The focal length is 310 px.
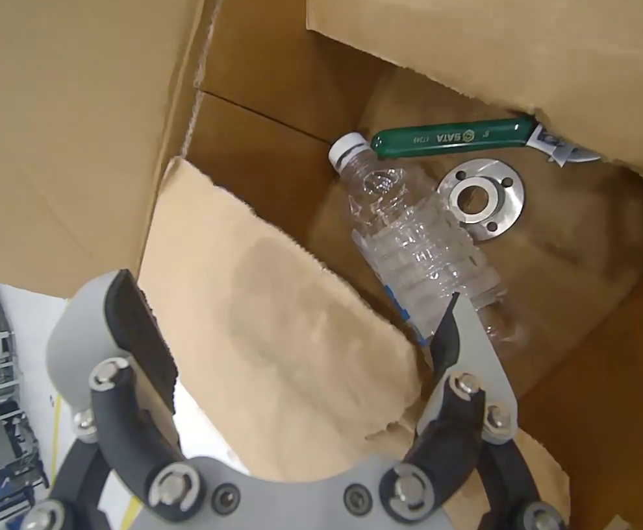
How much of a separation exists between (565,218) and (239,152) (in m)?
0.218

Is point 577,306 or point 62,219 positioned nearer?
point 62,219

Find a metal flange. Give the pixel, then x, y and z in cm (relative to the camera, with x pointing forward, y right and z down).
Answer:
(479, 197), at (23.0, 11.2, -4.8)

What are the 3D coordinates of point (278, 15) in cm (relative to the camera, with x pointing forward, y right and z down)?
(18.1, -2.5, -14.6)

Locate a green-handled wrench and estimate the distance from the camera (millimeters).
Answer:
(451, 137), 226 millimeters

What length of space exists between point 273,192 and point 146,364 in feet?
0.623

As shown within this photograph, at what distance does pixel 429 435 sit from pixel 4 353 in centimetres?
541.6

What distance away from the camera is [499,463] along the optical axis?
0.075m

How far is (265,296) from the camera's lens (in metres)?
0.138

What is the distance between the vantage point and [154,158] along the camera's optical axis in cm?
18.0

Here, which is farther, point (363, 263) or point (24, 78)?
point (363, 263)

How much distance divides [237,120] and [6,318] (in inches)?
206.05

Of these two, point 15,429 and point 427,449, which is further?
point 15,429

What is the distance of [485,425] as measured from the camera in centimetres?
8.0

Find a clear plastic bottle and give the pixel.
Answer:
(416, 239)

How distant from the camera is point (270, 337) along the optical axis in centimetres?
13.8

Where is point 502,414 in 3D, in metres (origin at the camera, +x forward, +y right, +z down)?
(0.082, 0.048, 0.039)

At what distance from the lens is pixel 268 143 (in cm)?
22.6

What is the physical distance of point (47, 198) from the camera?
167 mm

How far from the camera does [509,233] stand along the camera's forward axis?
0.223 meters
